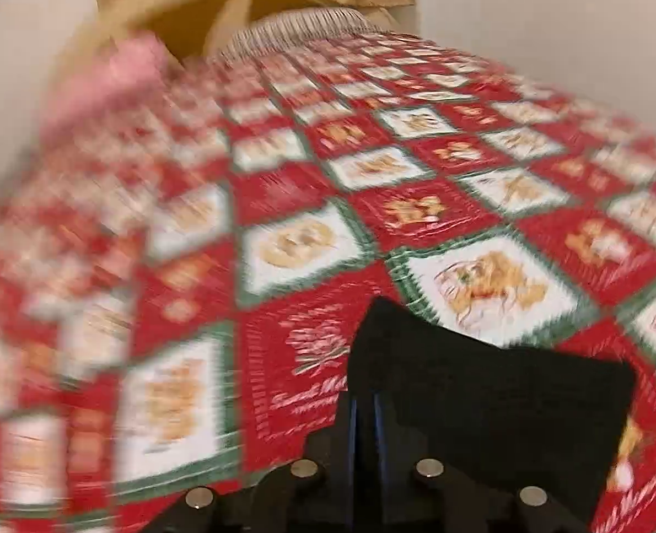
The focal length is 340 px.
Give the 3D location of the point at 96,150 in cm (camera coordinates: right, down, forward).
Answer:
(-56.7, -30.2, 65.2)

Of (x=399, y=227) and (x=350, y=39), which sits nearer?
(x=399, y=227)

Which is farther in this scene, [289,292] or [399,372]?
[289,292]

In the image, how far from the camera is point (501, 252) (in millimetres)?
217

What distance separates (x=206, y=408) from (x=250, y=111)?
527 mm

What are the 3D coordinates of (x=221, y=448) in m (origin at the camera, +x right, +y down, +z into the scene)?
(-0.057, 0.090, 0.150)

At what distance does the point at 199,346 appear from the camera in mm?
206

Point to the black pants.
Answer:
[495, 402]

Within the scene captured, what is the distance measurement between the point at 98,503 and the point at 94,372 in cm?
10.6

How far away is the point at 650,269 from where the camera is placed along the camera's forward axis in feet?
0.599

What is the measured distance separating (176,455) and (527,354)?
197mm

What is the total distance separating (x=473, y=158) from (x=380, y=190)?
4.97 inches

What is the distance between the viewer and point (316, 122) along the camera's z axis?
456mm

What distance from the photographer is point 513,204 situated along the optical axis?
0.260m

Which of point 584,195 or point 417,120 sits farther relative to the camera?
point 417,120

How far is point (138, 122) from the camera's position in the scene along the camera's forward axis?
0.709 m

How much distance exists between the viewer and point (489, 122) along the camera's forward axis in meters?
0.418

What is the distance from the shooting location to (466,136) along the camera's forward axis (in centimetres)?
38.5
